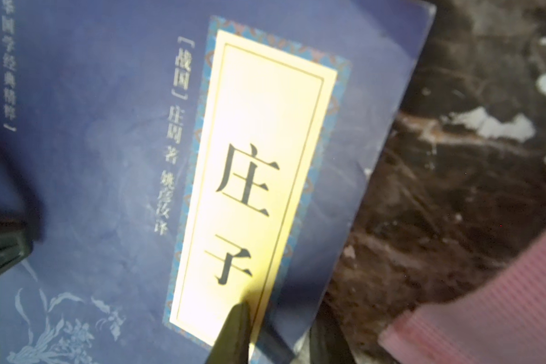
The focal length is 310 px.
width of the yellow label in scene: 3 centimeters
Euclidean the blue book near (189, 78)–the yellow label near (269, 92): 2 centimeters
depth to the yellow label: 7 centimeters
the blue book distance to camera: 8 centimeters
